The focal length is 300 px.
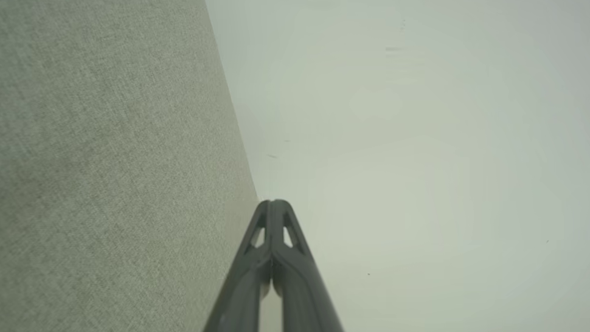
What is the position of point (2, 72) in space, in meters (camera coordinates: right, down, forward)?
(-0.103, -0.034, 0.093)

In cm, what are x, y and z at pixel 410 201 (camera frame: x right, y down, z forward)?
(24.5, 7.7, 65.7)

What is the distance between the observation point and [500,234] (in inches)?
27.15

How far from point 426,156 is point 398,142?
0.210ft

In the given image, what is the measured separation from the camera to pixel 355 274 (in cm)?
78.4

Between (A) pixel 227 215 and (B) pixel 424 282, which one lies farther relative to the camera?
(B) pixel 424 282

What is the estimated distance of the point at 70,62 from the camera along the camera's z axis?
12.0cm

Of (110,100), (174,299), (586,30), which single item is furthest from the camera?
(586,30)

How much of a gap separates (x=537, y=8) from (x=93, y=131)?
23.81 inches

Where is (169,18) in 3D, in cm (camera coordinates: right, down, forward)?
(-8.9, -10.5, 20.5)

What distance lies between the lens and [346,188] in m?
0.65

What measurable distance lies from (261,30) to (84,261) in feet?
1.52

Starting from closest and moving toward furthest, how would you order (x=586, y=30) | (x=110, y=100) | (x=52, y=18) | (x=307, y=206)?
(x=52, y=18) → (x=110, y=100) → (x=586, y=30) → (x=307, y=206)

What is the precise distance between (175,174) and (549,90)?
616mm

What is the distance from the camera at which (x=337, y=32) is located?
49.6 centimetres

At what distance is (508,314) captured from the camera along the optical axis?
0.81 metres

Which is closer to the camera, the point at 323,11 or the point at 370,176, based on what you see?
the point at 323,11

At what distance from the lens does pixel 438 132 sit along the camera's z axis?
22.68 inches

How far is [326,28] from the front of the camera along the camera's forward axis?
0.49 m

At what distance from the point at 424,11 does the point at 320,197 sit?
0.39m

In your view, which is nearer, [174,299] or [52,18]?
[52,18]

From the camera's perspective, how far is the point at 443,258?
0.73 m
